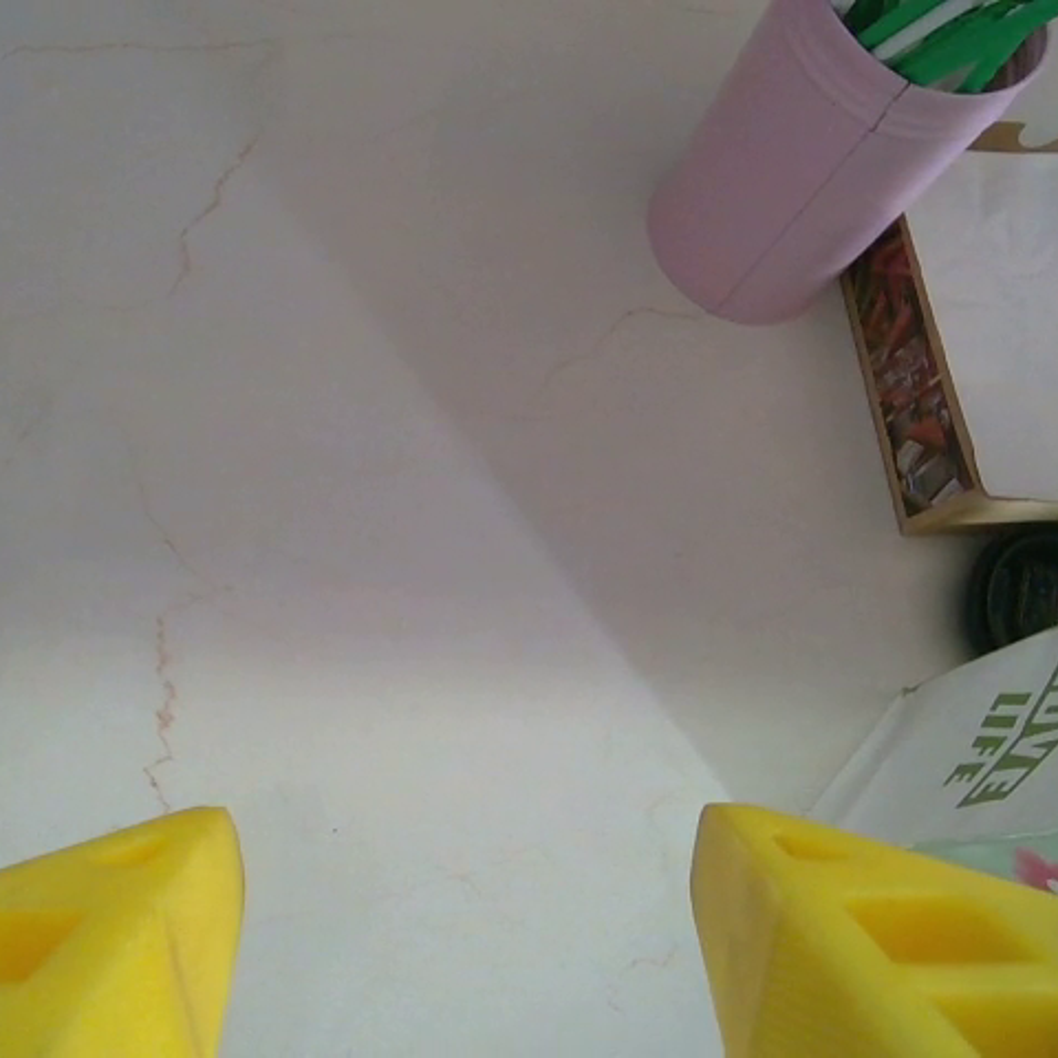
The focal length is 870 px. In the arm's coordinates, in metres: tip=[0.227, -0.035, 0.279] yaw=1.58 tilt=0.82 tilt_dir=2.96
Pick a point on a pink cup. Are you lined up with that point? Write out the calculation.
Pink cup: at (816, 144)
Going straight down, the gripper lands at: (331, 851)
Offset right in the picture ≈ 0.176 m
Offset up in the picture ≈ 0.266 m
Picture right, in the arm's axes = (cos(yaw), sin(yaw)) = (cos(1.58), sin(1.58)) = (-0.009, 1.000)
Picture up, in the arm's axes = (-sin(yaw), cos(yaw)) = (-1.000, -0.009)
Move = offset right × picture right + offset up × picture up = 0.176 × (-0.009, 1.000) + 0.266 × (-1.000, -0.009) = (-0.268, 0.174) m
Target = tip + move = (0.227, -0.035) + (-0.268, 0.174) = (-0.041, 0.139) m
Length of the move = √((-0.268)² + 0.174²) = 0.320 m
Lined up (within 0.02 m)? 0.320 ≥ 0.02, so no
